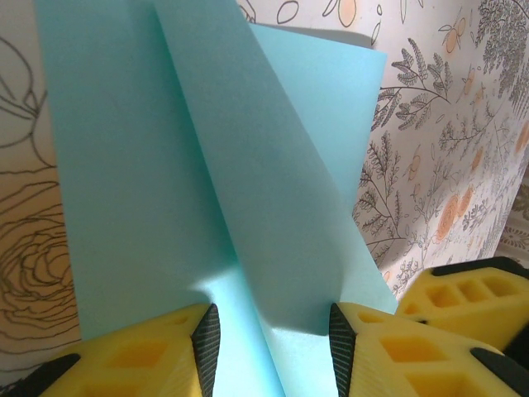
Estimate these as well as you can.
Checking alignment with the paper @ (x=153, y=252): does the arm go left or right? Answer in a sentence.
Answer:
To grasp the paper @ (x=153, y=252), the jaws have to slide left.
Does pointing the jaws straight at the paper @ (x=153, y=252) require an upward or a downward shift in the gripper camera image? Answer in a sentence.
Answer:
In the gripper's camera frame, the direction toward the paper @ (x=153, y=252) is up.
